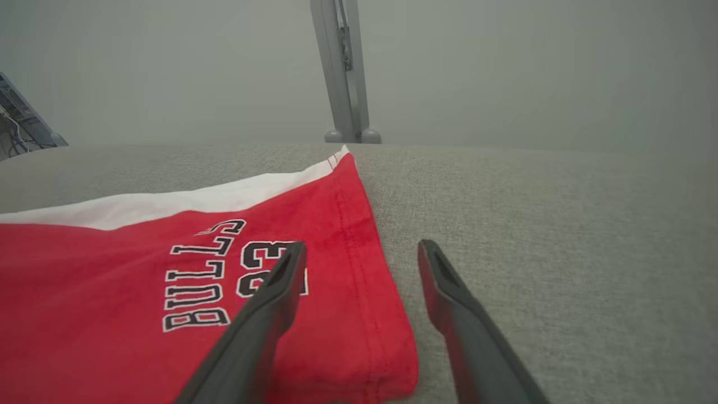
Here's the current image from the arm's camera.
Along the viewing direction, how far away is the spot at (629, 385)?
9.3 centimeters

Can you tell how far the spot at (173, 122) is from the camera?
67.4 centimeters

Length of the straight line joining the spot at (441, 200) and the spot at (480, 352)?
12.9 centimeters

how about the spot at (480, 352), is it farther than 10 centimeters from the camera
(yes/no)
no

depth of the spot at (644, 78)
35.9 centimeters

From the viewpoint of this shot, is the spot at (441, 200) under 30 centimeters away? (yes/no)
yes

